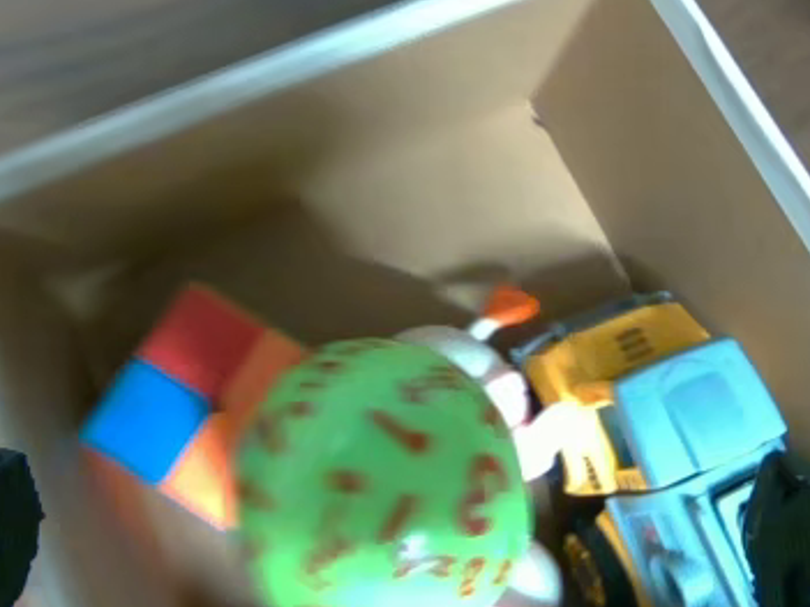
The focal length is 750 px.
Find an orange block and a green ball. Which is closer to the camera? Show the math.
Orange block: pixel (197, 483), depth: about 18.6 cm
Green ball: pixel (386, 511), depth: about 13.7 cm
Depths: 13.7 < 18.6
Closer: green ball
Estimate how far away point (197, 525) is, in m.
0.236
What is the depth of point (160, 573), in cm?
22.1
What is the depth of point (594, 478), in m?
0.203
